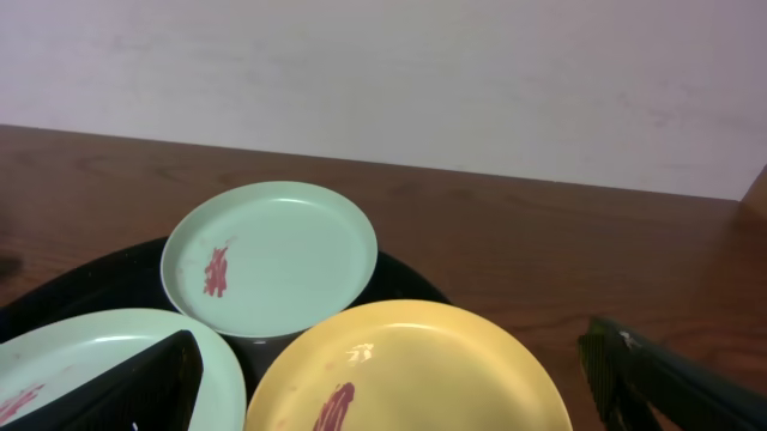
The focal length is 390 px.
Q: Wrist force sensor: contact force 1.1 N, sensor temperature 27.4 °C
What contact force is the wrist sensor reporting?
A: The wrist sensor reports a contact force of 1.1 N.
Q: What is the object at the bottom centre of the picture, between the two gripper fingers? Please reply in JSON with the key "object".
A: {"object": "plate"}
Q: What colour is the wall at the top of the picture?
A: Pale, off-white
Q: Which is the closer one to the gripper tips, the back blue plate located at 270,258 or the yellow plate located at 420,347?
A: yellow plate
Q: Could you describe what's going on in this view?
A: Three plates, two pale green and one yellow, sit close together over a dark rounded surface, each with a reddish mark on it. Behind them are brown wood and a plain pale wall. Dark gripper fingers reach in from the lower left and lower right.
